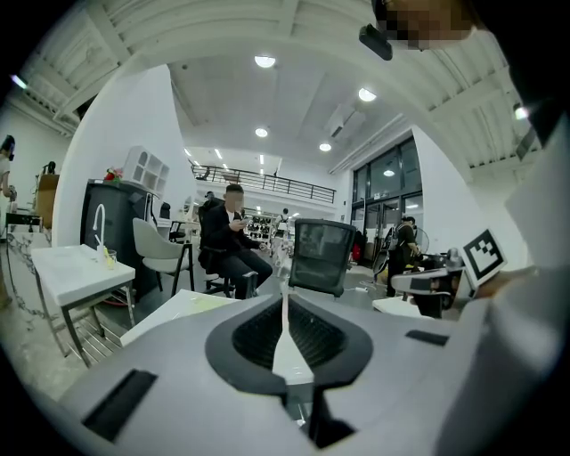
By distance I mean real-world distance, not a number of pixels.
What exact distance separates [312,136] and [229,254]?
6.490 meters

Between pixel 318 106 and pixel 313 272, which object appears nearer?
pixel 313 272

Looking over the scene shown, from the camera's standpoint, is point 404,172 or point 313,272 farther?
point 404,172

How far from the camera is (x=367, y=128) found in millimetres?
4137

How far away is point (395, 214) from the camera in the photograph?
142.79 inches

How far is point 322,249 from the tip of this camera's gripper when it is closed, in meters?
1.016

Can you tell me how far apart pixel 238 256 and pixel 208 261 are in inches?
10.87

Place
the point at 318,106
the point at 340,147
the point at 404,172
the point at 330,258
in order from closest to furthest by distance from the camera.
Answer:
the point at 330,258 → the point at 404,172 → the point at 318,106 → the point at 340,147

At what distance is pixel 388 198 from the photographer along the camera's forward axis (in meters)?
3.811

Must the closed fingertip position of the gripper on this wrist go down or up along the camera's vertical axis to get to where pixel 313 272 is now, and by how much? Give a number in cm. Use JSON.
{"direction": "down", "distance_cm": 33.3}

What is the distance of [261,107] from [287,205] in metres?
4.442

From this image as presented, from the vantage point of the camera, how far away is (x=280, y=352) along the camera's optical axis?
1.093ft

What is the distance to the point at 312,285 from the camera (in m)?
1.053

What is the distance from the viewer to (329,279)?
1.052 m

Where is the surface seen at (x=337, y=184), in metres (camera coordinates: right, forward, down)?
(2.905, 6.859, -2.354)

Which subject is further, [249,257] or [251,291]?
[249,257]

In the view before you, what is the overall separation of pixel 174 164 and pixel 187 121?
436.9 cm

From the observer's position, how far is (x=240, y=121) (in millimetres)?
4896

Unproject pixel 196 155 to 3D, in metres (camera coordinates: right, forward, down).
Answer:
(-4.760, 6.048, -3.958)

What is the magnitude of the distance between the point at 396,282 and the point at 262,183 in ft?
22.356

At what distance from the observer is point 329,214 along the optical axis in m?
6.959

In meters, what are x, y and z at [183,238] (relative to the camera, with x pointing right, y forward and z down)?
(-2.701, 3.147, 0.282)

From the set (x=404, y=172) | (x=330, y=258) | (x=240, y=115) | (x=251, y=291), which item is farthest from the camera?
(x=240, y=115)

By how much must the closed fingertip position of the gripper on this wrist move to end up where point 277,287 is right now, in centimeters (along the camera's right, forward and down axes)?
(-10.7, 186.8, 86.8)

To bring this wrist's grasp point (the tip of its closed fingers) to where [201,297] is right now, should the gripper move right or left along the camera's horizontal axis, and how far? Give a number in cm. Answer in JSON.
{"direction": "left", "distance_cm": 40.0}

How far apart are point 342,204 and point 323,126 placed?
367.2 centimetres

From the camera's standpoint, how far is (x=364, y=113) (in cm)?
343.7
